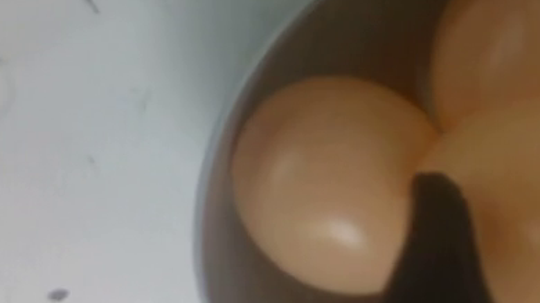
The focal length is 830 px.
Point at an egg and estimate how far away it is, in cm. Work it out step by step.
Position in the image: (324, 158)
Opposite edges: (294, 276), (355, 79)
Size in the image = √((355 − 294)² + (276 − 79)²) = 206 px
True size ≈ 4.3 cm
Depth = focal length × true size / size in the image = 830 × 4.3 / 206 = 17.3 cm
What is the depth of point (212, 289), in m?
0.17
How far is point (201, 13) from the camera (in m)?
0.20
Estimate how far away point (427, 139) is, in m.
0.18
